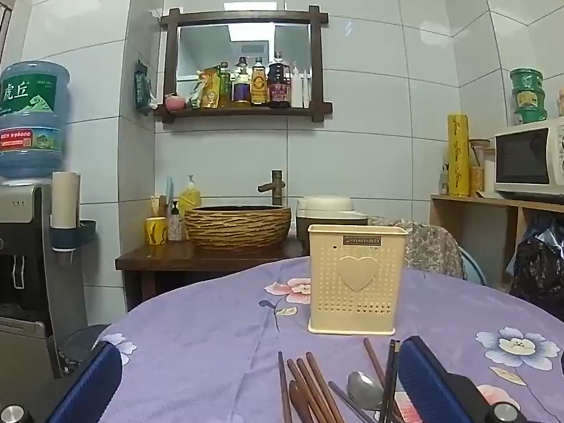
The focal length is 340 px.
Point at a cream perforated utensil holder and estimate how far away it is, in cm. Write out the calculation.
Location: (357, 263)
Opposite edges: (311, 278), (400, 281)
Span in the image = √((400 - 311)² + (281 - 278)²) = 89 px
Actual span ≈ 12.8 cm
Distance = focal length · actual span / span in the image = 340 · 12.8 / 89 = 48.9 cm
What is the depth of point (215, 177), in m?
1.463
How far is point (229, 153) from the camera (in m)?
1.448
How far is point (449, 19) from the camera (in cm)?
130.8
